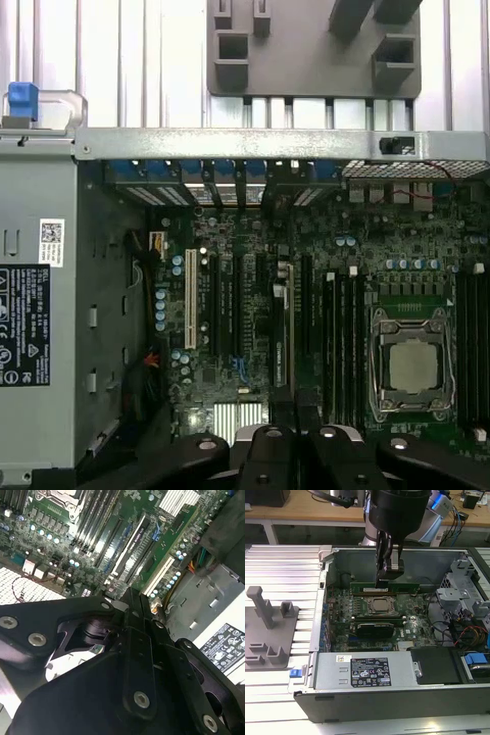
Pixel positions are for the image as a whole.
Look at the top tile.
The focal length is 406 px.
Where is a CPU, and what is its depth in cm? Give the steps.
Position in the image: (413, 363)
Edges: (413, 339), (413, 393)
Size in the image = 393 - 339 = 54 px
Physical size: about 4.8 cm
Distance = focal length * physical size / size in the image = 406 * 4.8 / 54 = 36.1 cm
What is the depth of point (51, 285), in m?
0.212
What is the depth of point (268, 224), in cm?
36.6
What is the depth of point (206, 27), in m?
0.387
